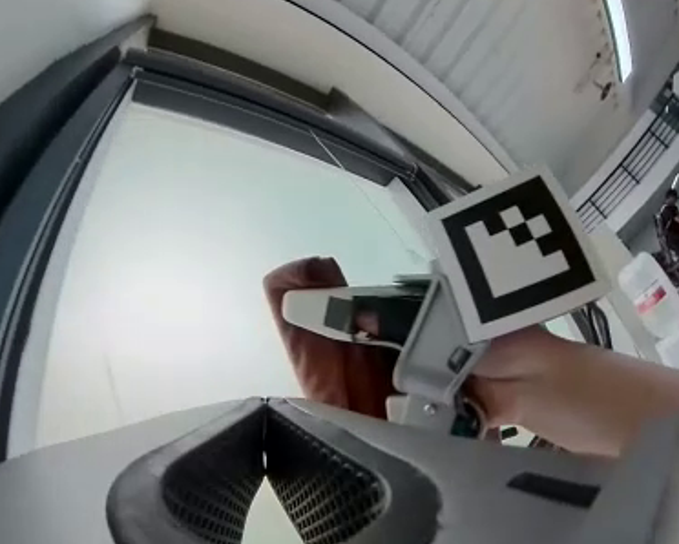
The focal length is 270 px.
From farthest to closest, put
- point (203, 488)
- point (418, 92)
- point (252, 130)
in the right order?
point (418, 92), point (252, 130), point (203, 488)

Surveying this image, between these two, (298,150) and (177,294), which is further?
(298,150)

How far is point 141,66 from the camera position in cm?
33.1

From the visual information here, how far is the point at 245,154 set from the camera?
0.526 metres

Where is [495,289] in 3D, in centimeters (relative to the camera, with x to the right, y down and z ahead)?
(6.4, 0.7, 11.2)

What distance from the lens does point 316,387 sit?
18.2cm

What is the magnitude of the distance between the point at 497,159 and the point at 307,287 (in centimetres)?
270.6

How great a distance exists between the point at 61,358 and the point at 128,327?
0.215 feet

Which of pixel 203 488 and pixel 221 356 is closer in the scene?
pixel 203 488

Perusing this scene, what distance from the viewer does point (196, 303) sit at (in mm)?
260

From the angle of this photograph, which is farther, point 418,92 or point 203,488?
point 418,92

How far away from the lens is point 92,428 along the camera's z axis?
13.3 cm

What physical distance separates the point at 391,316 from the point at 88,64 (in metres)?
0.446

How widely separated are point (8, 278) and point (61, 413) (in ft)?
0.366

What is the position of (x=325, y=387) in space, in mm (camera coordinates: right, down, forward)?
(-7, 77, 178)

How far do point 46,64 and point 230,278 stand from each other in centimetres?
35.2

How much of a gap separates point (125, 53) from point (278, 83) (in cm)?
91.6

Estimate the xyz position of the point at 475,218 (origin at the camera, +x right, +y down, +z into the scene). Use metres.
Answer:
(0.062, -0.023, 0.123)

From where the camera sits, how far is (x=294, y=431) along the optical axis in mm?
85

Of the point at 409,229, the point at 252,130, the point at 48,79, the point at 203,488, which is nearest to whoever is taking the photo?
the point at 203,488

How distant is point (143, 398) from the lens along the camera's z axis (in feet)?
0.569

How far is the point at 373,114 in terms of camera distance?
4.752 feet

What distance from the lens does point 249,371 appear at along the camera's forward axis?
257 millimetres
